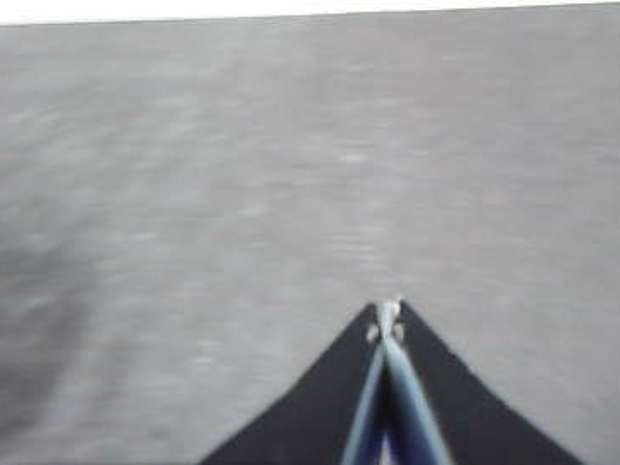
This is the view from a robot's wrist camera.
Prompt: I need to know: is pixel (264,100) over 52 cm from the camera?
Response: yes

